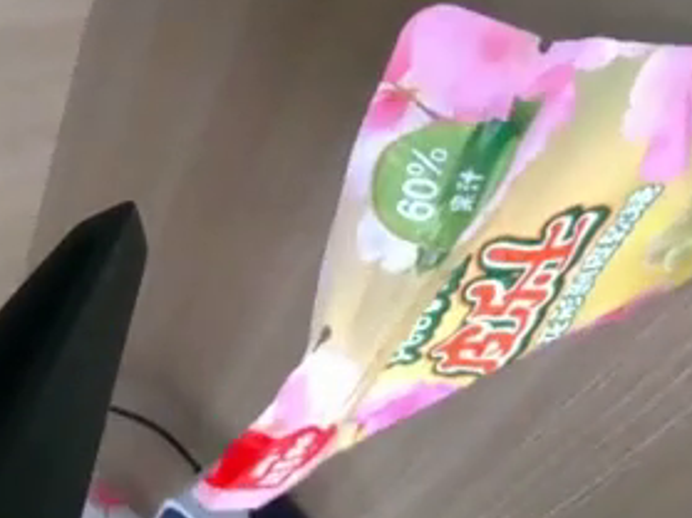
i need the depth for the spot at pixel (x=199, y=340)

Approximately 56.4 centimeters.

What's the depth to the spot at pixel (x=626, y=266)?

Approximately 23.9 centimeters.

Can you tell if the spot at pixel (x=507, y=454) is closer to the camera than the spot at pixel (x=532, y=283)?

No.

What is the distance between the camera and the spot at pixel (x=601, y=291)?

Approximately 24.3 centimeters.

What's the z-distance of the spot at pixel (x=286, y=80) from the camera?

Approximately 44.3 centimeters.

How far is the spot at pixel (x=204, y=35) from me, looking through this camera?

Approximately 47.2 centimeters.

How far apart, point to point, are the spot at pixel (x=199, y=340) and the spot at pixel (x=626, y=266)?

Approximately 37.8 centimeters.

